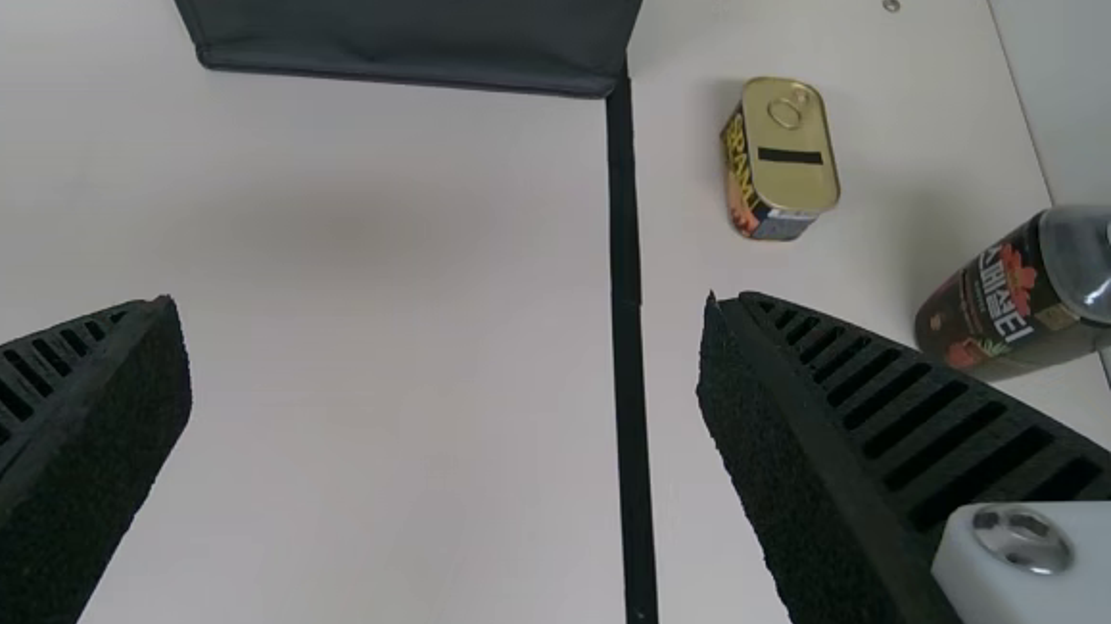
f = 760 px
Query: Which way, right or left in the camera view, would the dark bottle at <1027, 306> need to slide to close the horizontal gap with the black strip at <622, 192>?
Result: left
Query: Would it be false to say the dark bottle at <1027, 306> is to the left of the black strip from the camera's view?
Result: yes
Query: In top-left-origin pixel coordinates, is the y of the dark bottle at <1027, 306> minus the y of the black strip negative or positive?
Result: positive
